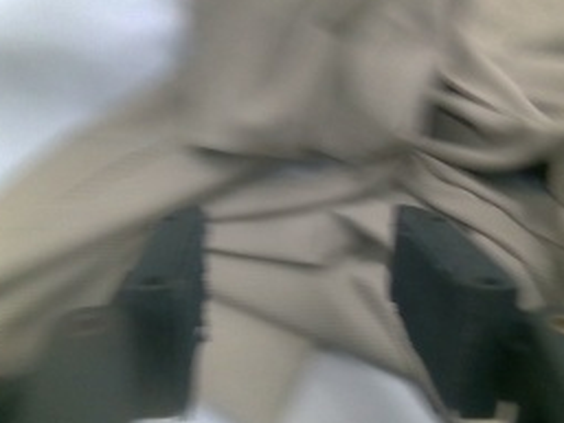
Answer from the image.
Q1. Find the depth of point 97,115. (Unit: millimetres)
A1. about 188 mm

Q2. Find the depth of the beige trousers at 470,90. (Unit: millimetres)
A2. about 179 mm

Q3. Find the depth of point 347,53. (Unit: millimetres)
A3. about 175 mm

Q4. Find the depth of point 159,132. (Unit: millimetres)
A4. about 179 mm

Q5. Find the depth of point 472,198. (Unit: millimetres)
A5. about 164 mm

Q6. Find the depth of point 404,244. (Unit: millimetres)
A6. about 94 mm

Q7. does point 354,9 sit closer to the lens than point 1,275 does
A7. nope

